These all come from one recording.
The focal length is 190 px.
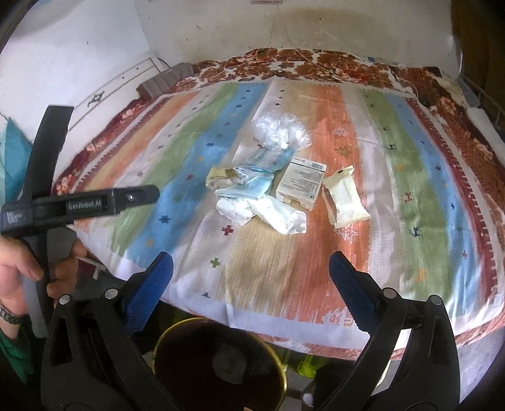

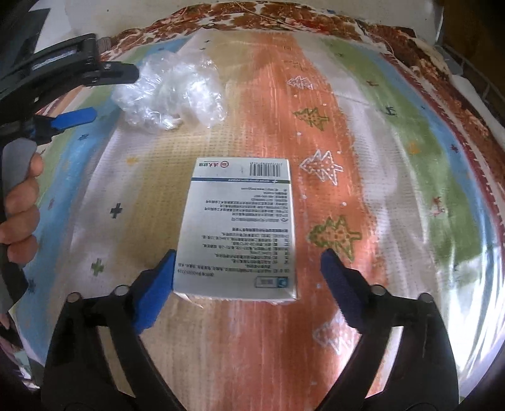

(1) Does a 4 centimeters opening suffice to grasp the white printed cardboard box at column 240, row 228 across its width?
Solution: no
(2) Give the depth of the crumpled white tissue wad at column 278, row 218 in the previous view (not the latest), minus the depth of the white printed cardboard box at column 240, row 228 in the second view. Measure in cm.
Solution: 19.6 centimeters
